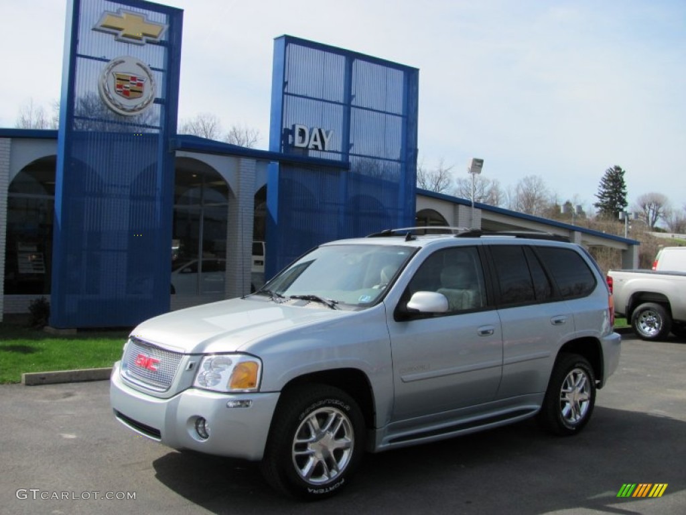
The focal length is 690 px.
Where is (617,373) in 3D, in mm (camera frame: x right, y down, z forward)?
(4037, 1710, 10133)

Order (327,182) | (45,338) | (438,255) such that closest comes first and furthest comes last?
(438,255) → (45,338) → (327,182)

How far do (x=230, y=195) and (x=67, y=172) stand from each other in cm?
559

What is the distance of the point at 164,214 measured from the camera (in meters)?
12.9

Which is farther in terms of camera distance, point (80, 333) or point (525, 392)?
point (80, 333)

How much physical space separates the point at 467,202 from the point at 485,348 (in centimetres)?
1663

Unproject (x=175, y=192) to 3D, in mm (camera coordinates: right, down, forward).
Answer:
(-4441, -1718, 18297)

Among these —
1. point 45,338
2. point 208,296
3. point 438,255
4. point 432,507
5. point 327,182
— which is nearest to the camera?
point 432,507

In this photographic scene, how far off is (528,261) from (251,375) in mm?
3146

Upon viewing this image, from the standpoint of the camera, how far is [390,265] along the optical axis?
553cm

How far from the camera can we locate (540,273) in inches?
253

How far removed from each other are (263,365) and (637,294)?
12461 mm

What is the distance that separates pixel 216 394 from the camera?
4.29m

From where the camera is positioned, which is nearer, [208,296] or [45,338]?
[45,338]

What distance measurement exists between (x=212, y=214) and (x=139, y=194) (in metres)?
6.04

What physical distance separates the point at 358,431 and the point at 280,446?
651mm

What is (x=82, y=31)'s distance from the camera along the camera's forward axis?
12.0 meters

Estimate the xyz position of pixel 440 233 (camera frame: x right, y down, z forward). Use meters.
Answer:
(0.96, -0.24, 6.80)

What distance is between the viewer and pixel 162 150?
12.8 metres

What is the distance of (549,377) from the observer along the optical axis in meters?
6.17

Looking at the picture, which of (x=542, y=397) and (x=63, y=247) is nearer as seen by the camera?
(x=542, y=397)

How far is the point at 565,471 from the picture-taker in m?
5.41

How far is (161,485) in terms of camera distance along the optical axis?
4.82 meters
